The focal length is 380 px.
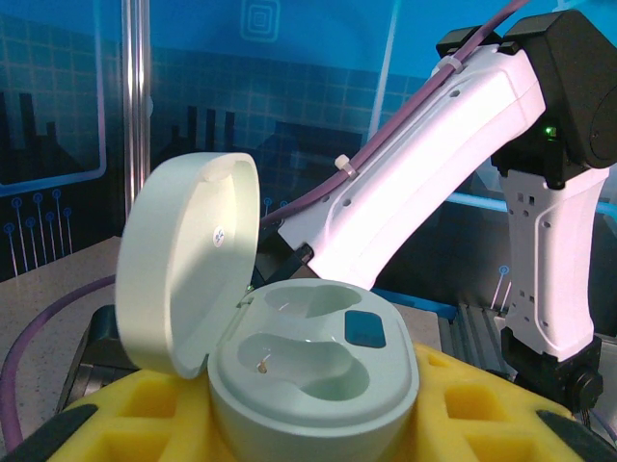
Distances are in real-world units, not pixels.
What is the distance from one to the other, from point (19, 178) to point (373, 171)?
0.634 meters

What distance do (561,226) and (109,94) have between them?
2.600ft

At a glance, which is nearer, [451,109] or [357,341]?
[357,341]

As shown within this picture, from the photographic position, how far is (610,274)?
2.133 feet

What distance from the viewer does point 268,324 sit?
7.7cm

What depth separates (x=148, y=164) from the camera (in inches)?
33.02

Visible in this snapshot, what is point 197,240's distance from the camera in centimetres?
7.7

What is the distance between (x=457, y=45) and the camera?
0.259 metres

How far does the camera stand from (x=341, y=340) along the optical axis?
0.238ft

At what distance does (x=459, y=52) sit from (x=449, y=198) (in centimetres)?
47.8

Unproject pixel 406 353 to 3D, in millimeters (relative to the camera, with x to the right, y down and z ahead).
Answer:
(19, 24, 73)

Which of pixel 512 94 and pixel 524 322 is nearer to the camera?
pixel 512 94

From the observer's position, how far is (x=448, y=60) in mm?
242

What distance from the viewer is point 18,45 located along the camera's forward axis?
1.848 ft

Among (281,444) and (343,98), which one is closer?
(281,444)

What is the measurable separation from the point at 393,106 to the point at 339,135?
11.1 centimetres

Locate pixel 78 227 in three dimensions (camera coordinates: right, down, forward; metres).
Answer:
(-0.455, -0.006, 0.736)
